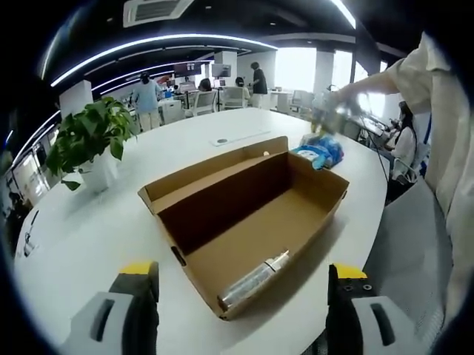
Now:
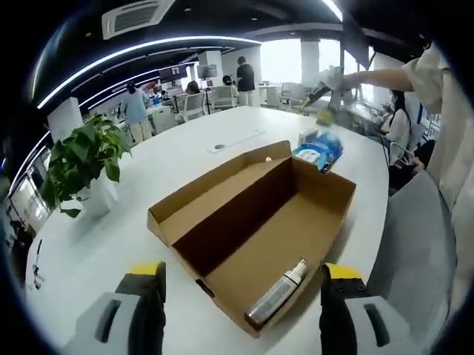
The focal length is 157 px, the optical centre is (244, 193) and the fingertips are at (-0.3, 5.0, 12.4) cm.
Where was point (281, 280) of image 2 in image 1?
[260, 267]
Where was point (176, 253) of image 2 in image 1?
[160, 222]
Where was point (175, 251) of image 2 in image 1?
[159, 221]
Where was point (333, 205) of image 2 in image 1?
[325, 203]
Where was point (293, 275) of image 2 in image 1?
[275, 264]
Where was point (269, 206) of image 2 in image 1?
[261, 197]
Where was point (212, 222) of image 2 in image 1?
[200, 201]
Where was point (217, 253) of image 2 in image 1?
[202, 234]
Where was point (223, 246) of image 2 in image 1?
[208, 228]
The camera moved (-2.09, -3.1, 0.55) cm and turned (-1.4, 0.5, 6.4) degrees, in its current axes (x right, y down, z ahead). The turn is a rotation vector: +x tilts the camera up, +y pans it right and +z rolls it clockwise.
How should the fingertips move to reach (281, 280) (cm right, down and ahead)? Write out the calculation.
In image 1: (260, 267)
Lens distortion: too large to triangulate
Estimated depth ≈ 19.1 cm
Right of the camera ≈ 5.1 cm
Down from the camera ≈ 12.2 cm
Offset = (right, down, depth) − fingertips = (5.1, 12.2, 19.1) − (-0.3, 5.0, 12.4) = (5.4, 7.2, 6.7) cm
Between the fingers? no
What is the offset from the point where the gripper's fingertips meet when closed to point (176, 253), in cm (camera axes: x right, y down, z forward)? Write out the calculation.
In image 1: (160, 222)
Lens distortion: too large to triangulate
Estimated depth ≈ 17.3 cm
Right of the camera ≈ -8.5 cm
Down from the camera ≈ 7.5 cm
Offset = (right, down, depth) − fingertips = (-8.5, 7.5, 17.3) − (-0.3, 5.0, 12.4) = (-8.2, 2.5, 4.9) cm
Between the fingers? no
